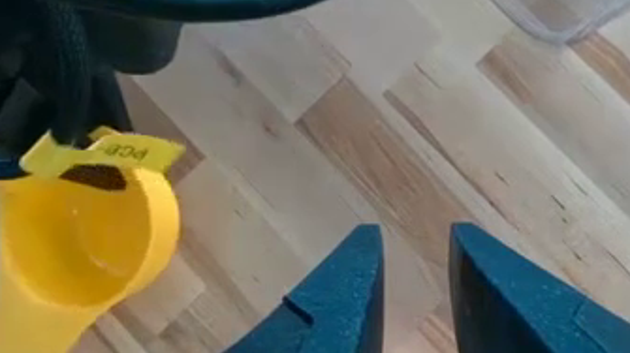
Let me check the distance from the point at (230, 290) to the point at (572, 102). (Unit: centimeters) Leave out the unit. 20.3
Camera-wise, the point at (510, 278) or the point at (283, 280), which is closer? point at (510, 278)
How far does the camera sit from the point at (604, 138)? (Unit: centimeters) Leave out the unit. 30.7
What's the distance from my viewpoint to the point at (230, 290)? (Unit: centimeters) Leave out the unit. 31.7
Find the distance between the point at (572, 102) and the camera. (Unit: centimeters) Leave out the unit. 31.0
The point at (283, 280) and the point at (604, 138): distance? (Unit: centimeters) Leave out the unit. 18.3
